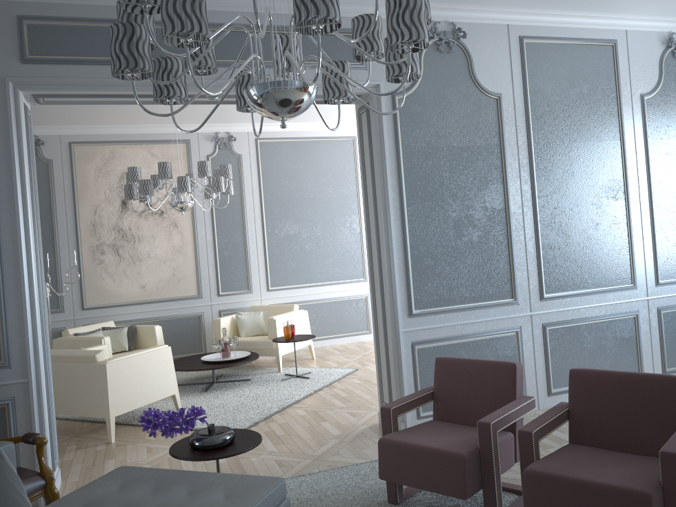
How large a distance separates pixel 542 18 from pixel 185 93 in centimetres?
311

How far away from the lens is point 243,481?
7.75 ft

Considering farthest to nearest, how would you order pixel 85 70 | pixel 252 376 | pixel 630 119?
pixel 252 376, pixel 630 119, pixel 85 70

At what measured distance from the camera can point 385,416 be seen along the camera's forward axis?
288cm

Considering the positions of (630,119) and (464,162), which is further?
(630,119)

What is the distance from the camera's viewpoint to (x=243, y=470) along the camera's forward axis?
351cm

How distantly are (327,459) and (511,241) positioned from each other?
6.13 feet

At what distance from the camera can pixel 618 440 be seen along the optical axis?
2.49 metres

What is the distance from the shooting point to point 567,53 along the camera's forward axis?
14.2ft

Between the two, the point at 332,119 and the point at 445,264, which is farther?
the point at 332,119

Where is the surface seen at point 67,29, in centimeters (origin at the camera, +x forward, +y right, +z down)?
(329, -146, -121)

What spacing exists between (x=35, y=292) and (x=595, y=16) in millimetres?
4110

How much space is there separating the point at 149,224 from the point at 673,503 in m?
5.94

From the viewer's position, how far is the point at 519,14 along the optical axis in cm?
418

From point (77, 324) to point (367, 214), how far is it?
409 centimetres

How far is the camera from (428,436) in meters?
2.74

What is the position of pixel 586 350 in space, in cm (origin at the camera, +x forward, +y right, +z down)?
(436, 177, 69)

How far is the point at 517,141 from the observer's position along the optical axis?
4.20m

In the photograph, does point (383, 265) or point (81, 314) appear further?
point (81, 314)

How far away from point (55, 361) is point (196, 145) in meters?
3.29

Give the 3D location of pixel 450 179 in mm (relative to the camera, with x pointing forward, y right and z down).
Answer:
(4029, 740, -487)

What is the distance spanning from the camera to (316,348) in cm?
743

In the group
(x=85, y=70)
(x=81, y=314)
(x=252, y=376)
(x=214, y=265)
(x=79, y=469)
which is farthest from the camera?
(x=214, y=265)
